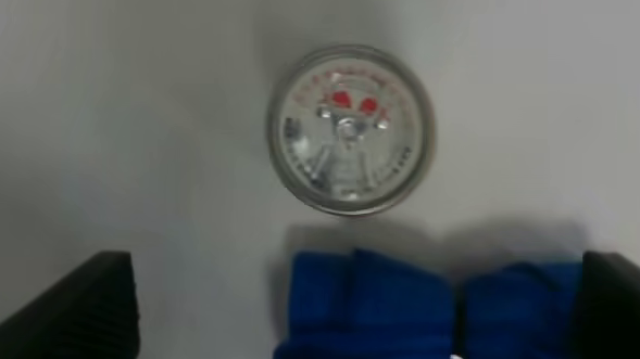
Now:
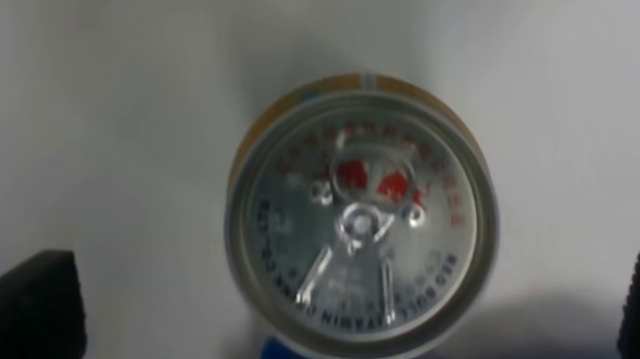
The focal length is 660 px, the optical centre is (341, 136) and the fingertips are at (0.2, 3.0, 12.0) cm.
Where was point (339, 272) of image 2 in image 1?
[337, 160]
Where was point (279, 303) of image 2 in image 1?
[301, 179]
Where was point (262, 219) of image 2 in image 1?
[288, 129]
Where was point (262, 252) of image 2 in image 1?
[289, 149]
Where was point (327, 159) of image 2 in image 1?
[326, 90]
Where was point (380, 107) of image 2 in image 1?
[357, 57]
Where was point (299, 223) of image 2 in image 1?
[310, 131]
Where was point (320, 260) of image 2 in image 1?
[325, 153]
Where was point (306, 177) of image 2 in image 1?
[313, 102]
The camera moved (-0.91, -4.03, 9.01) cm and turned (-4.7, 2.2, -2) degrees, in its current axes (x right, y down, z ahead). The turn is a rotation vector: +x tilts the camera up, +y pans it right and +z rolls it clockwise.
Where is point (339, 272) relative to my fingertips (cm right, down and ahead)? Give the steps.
In image 1: (337, 160)
Lens distortion: small
Without the rotation = (337, 160) rotated by (4.7, -2.2, 2) degrees = (312, 105)
Disparity in y = 105 - 272 = -167 px
Pixels from centre = 105 - 136 = -31 px
Depth = (focal length * move down - pixels from centre * move ahead) / disparity = (660 * (-4.03) - (-31) * 9.01) / (-167) = (-2659.8 - (-279.31)) / (-167) = -2380.49 / (-167) = 14.3 cm
Right of the camera = (x - centre x) * depth / focal length = (339 - 341) * 14.3 / 660 = 0.0 cm
Down from the camera = (y - centre y) * depth / focal length = (272 - 136) * 14.3 / 660 = 2.9 cm
From the fingertips = (right, down, depth) - fingertips = (0.0, 2.9, 14.3) - (0.2, 3.0, 12.0) = (-0.2, -0.1, 2.3) cm
Between the fingers? no
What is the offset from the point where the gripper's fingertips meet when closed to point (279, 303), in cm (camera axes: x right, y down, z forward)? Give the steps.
In image 1: (301, 179)
Lens distortion: small
Without the rotation = (301, 179) rotated by (4.7, -2.2, 2) degrees = (275, 123)
Disparity in y = 123 - 303 = -180 px
Pixels from centre = 123 - 136 = -13 px
Depth = (focal length * move down - pixels from centre * move ahead) / disparity = (660 * (-4.03) - (-13) * 9.01) / (-180) = (-2659.8 - (-117.13)) / (-180) = -2542.67 / (-180) = 14.1 cm
Right of the camera = (x - centre x) * depth / focal length = (279 - 341) * 14.1 / 660 = -1.3 cm
Down from the camera = (y - centre y) * depth / focal length = (303 - 136) * 14.1 / 660 = 3.6 cm
From the fingertips = (right, down, depth) - fingertips = (-1.3, 3.6, 14.1) - (0.2, 3.0, 12.0) = (-1.5, 0.6, 2.1) cm
Between the fingers? no
